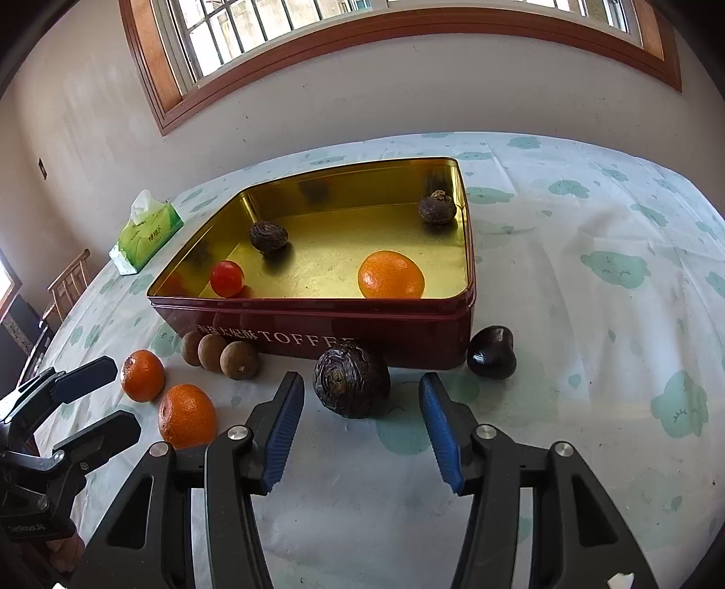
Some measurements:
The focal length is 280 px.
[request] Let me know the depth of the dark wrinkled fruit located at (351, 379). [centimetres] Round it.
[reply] around 12 centimeters
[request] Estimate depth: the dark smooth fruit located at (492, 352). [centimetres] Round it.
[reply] around 12 centimeters
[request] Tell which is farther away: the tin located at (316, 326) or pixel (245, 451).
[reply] the tin located at (316, 326)
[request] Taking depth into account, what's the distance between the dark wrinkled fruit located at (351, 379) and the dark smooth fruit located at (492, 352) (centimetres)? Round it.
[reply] around 7 centimeters
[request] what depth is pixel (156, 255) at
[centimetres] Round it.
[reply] around 37 centimeters
